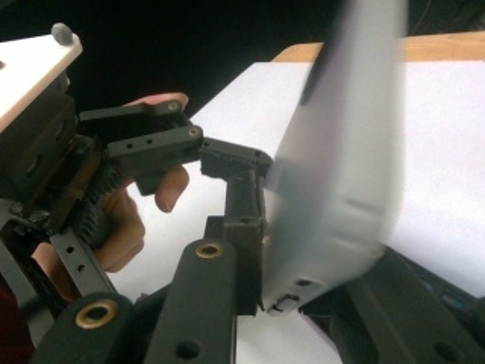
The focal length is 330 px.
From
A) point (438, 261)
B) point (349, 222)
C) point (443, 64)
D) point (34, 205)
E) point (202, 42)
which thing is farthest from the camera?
point (202, 42)

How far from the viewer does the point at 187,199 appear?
425 mm

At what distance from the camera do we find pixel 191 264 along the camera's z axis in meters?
0.07

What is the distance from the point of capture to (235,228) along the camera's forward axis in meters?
0.08

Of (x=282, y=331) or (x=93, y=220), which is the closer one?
(x=93, y=220)

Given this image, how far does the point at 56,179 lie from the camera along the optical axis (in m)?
0.15

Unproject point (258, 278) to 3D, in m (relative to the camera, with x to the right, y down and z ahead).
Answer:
(0.004, 0.023, 0.078)

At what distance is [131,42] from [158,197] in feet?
3.34

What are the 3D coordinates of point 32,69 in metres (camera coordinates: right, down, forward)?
(-0.079, -0.042, 0.121)

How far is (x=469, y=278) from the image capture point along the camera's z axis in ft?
0.69

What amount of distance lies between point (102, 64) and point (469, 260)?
105.4 centimetres

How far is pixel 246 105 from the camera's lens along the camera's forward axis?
536 mm

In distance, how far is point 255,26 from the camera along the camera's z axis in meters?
1.35

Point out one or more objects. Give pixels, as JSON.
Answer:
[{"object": "phone", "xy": [340, 166]}]

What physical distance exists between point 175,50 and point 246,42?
0.34 m

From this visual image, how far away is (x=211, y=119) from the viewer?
56.1 cm

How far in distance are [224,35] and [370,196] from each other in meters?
1.34

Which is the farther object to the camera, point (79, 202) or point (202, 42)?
point (202, 42)
